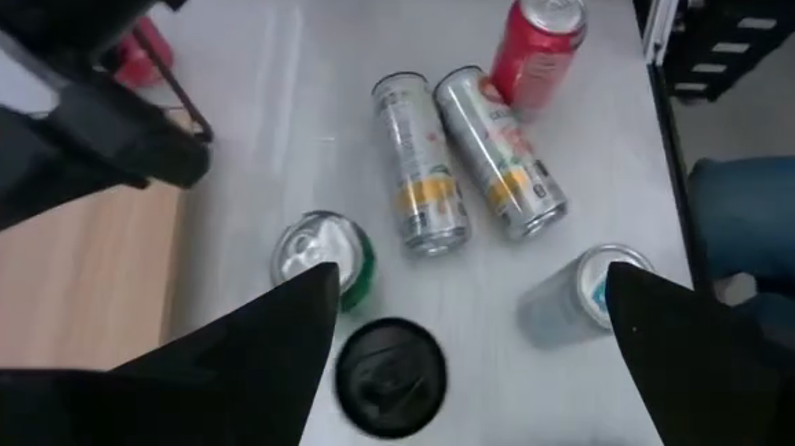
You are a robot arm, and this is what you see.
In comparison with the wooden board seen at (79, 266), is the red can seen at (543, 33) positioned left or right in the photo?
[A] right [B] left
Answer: [A] right
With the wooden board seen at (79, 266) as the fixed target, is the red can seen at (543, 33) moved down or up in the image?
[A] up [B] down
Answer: [B] down
